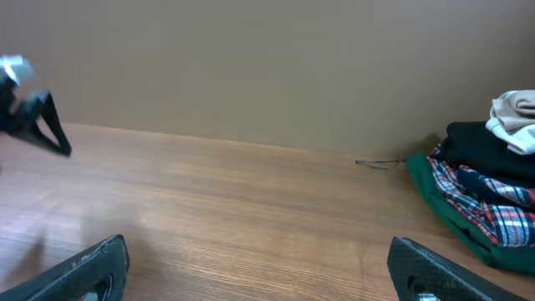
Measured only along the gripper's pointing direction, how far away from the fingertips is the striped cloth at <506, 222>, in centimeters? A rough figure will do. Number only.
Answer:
18
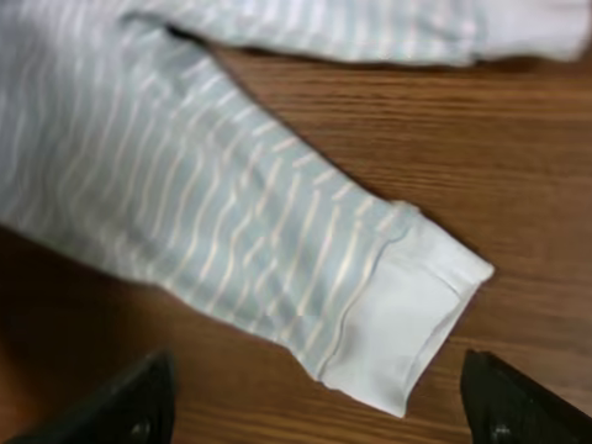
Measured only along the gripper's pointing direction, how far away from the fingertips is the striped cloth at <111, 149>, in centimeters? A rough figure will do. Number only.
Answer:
11
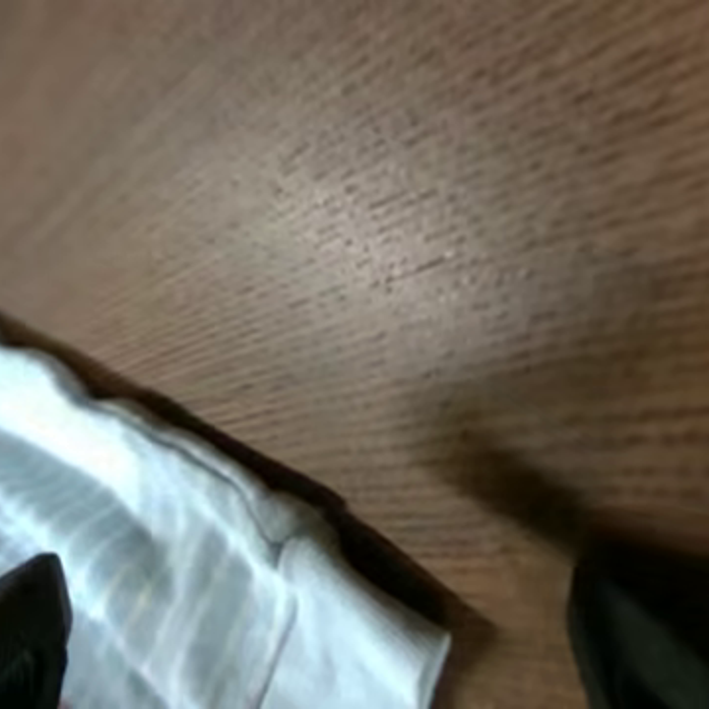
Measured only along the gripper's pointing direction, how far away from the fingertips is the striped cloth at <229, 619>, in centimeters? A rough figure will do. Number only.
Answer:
4
